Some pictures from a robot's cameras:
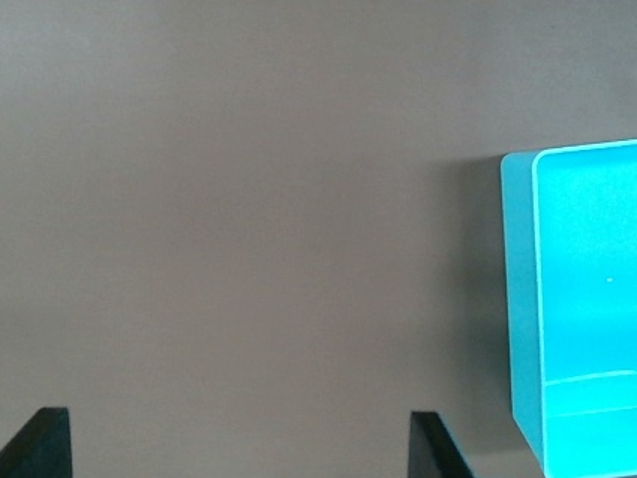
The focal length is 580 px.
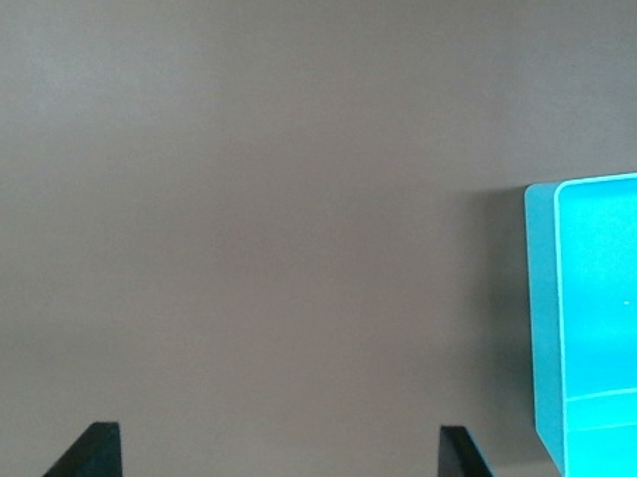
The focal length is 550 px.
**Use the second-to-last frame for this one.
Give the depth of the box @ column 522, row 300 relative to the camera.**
Its depth is about 0.595 m.

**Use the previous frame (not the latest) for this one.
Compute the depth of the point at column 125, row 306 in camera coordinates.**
0.615 m or so.

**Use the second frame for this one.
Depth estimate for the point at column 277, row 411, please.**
Depth: 0.639 m.

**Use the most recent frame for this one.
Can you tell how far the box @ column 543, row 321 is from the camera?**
0.582 m or so.

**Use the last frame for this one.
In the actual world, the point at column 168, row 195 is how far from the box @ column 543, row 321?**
They're about 0.431 m apart.

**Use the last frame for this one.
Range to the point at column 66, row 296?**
Depth: 0.617 m.

